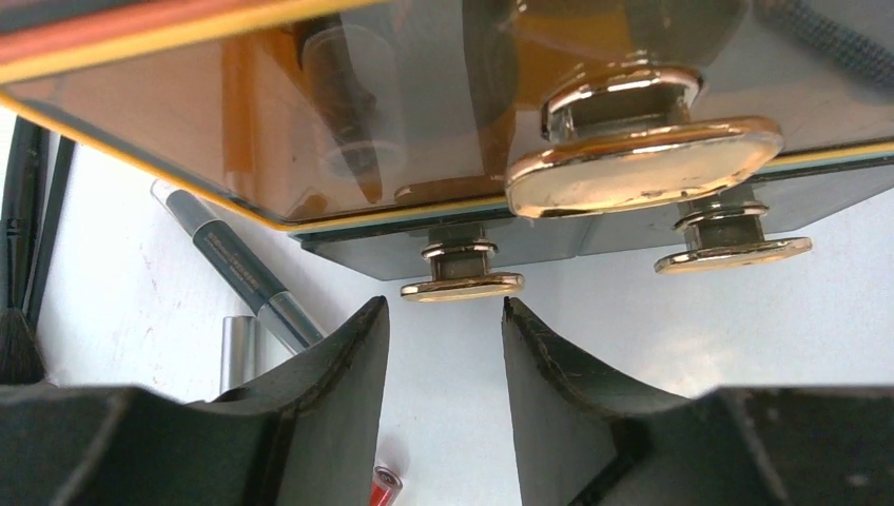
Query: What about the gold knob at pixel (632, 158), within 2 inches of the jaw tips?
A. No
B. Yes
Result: A
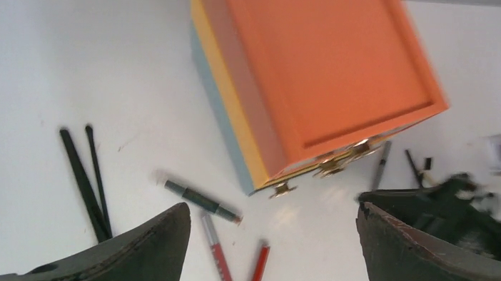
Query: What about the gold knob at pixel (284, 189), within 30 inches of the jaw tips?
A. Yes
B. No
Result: A
